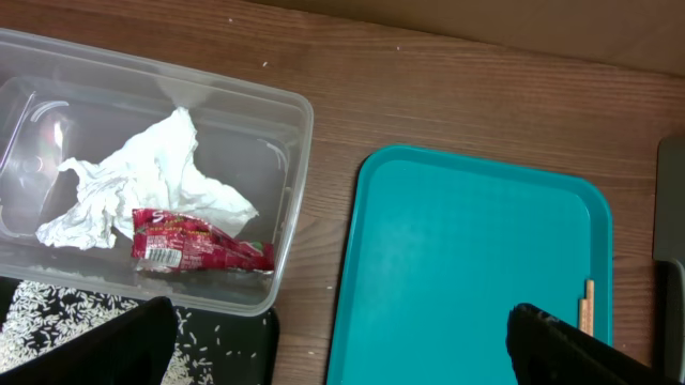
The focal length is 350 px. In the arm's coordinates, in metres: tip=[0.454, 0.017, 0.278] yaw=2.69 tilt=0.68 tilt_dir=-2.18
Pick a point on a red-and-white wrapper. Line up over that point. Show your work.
Red-and-white wrapper: pixel (179, 244)
Going straight down, the gripper lands at: (308, 280)
Error right in the picture: about -0.124 m
Error up in the picture: about 0.033 m
Picture right, in the arm's axes = (cos(yaw), sin(yaw)) = (cos(2.69), sin(2.69)) = (-0.900, 0.436)
Picture up, in the arm's axes = (-sin(yaw), cos(yaw)) = (-0.436, -0.900)
Move = error right * picture right + error up * picture up = -0.124 * (-0.900, 0.436) + 0.033 * (-0.436, -0.900) = (0.097, -0.084) m
New position = tip + move = (0.454, 0.017) + (0.097, -0.084) = (0.551, -0.067) m
Distance to move = sqrt(0.097^2 + (-0.084)^2) = 0.128 m
Lined up already (within 0.02 m)? 0.128 >= 0.02, so no
